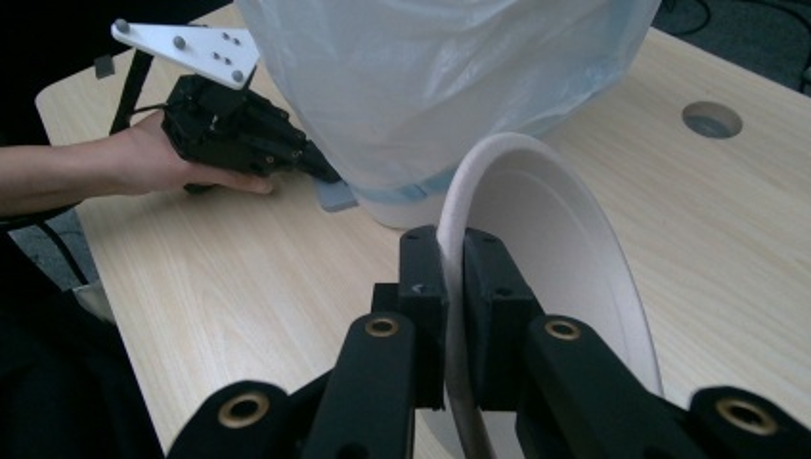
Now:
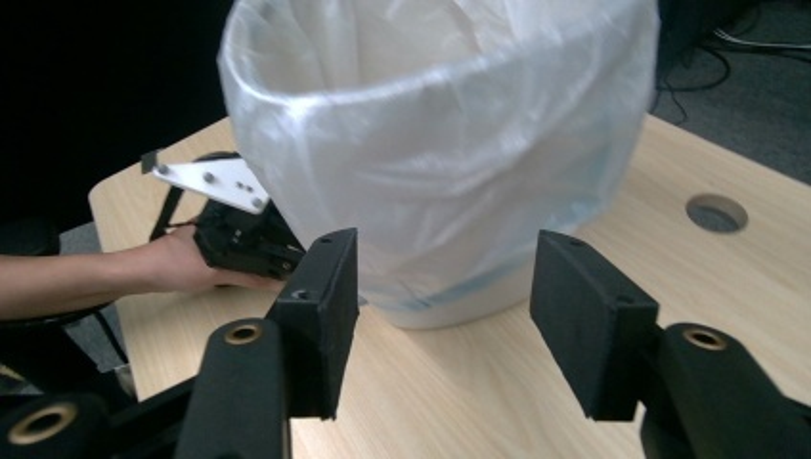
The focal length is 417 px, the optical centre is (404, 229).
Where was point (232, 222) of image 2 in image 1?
[207, 105]
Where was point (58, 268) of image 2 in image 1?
[4, 160]
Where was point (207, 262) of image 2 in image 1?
[180, 154]
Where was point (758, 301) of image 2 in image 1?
[749, 200]
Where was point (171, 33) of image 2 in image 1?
out of view
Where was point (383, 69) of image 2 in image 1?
out of view
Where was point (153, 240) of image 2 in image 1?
[115, 133]
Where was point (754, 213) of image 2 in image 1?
[749, 119]
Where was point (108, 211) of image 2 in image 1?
[59, 117]
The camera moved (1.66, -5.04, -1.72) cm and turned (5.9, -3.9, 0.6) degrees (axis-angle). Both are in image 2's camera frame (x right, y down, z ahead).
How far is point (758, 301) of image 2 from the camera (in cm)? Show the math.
Match in image 1: (749, 200)
Lens distortion: small
Corrected for the turn = (749, 200) rotated by (-5.9, 3.9, -0.6) degrees = (799, 239)
Parallax in y = 239 − 301 = -62 px
Pixels from centre = 239 − 229 = 10 px
Depth = (focal length × move down − pixels from centre × move ahead) ÷ parallax = (417 × (-5.04) − 10 × (-1.72)) ÷ (-62) = (-2101.68 − (-17.2)) ÷ (-62) = -2084.48 ÷ (-62) = 33.6 cm
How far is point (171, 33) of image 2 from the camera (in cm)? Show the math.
Match in image 1: out of view, so can't triangulate
Depth ≈ 109.9 cm
